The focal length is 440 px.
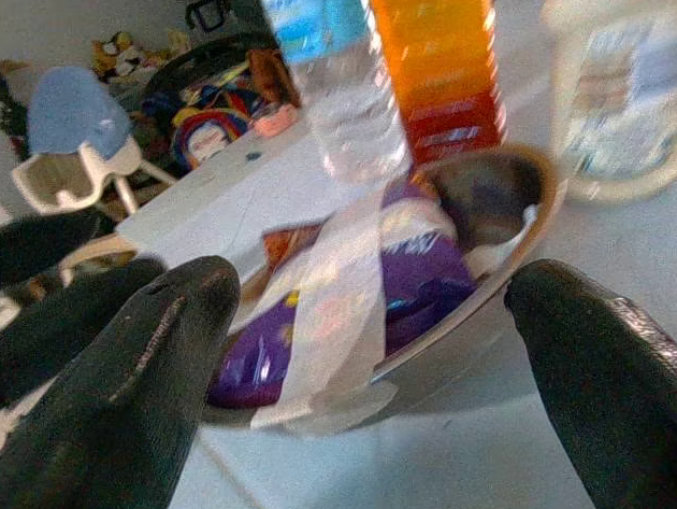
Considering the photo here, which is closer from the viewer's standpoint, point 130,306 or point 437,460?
point 130,306

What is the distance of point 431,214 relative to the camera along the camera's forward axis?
0.519 ft

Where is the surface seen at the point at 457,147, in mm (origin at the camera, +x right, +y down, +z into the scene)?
(61, -55, 224)

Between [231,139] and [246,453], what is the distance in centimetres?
117.4

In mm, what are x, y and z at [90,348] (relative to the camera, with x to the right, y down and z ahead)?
(-37, 14, 64)

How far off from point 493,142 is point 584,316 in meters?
0.16

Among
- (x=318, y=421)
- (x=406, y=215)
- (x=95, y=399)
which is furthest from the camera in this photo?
(x=406, y=215)

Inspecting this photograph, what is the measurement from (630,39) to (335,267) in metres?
0.13

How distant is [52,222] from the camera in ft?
0.69

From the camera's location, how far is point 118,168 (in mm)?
1091

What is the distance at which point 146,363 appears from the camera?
0.06 m

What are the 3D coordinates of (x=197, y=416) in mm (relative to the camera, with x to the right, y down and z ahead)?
(-26, 30, 80)

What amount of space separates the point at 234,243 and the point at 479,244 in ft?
0.59

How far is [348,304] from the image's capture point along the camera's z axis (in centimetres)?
14.0

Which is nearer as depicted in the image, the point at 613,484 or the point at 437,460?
the point at 613,484

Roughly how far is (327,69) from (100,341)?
0.23m

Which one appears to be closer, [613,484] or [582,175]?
[613,484]

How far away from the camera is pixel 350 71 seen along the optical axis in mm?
256

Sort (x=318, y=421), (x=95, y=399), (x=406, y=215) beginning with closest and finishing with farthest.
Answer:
(x=95, y=399) → (x=318, y=421) → (x=406, y=215)

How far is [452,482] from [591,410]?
72mm

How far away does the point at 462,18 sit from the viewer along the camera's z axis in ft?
0.60

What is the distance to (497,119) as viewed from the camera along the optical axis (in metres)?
0.21

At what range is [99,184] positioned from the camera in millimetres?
1069
